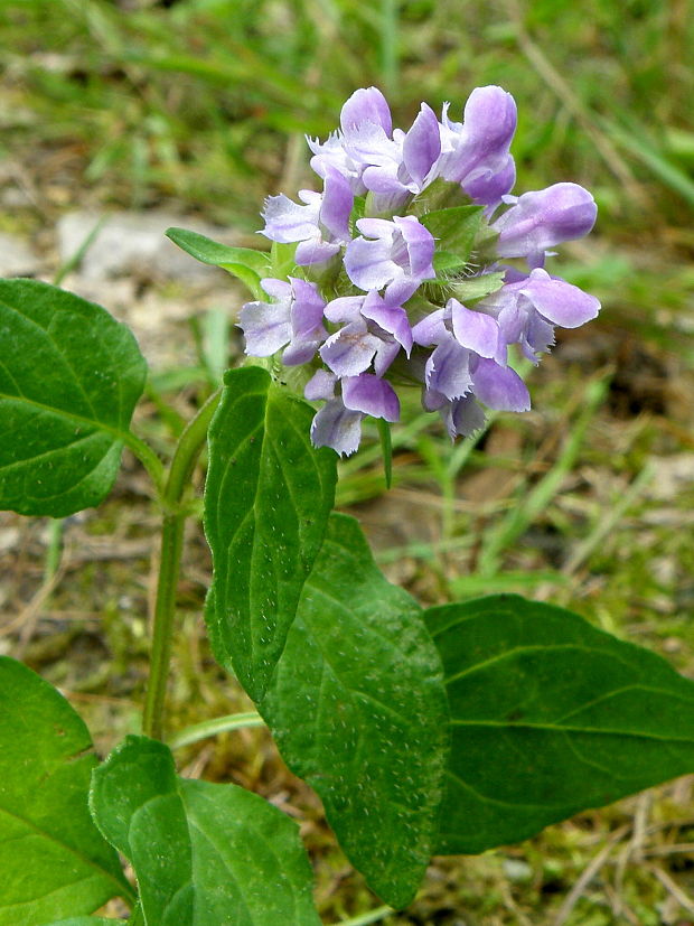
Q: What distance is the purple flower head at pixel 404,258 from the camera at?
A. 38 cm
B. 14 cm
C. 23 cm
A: B.
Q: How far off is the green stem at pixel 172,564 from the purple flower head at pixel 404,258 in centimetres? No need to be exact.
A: 4 cm
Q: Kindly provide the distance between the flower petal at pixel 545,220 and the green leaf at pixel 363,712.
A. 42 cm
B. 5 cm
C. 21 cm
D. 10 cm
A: B.
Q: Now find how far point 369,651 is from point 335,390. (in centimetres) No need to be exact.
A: 3 cm
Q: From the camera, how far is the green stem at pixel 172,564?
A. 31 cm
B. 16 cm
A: B.
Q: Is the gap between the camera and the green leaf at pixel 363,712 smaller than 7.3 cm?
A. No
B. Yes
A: A.
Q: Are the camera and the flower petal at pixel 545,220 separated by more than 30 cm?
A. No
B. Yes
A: A.
